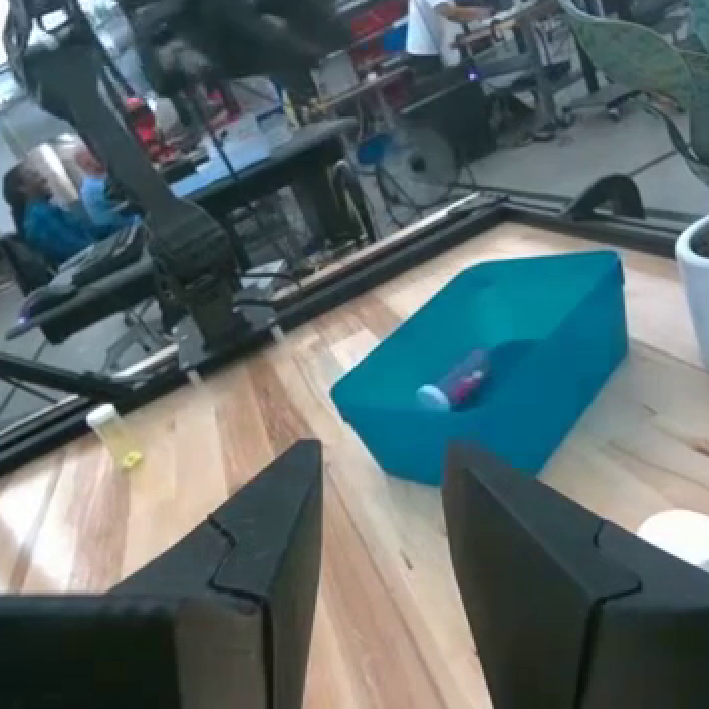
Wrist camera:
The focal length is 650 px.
<question>To keep the part of the teal basket @ (531, 310) in view, which half of the photo should you cover, the right or left?</question>
<answer>left</answer>
<question>Would rotating the camera to the left push the teal basket @ (531, 310) further from the centre of view?</question>
<answer>yes</answer>
